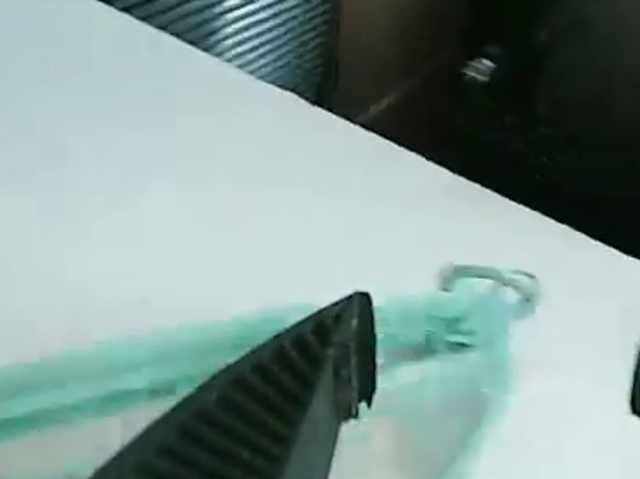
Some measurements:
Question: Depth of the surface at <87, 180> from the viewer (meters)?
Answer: Approximately 0.492 m

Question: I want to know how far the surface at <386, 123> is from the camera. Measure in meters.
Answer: Approximately 1.506 m

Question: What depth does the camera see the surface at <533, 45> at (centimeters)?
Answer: Approximately 78.6 cm

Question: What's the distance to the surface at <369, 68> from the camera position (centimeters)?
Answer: Approximately 139.7 cm

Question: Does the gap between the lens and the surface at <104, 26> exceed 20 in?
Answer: Yep

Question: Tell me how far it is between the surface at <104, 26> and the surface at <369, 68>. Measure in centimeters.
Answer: Approximately 82.5 cm

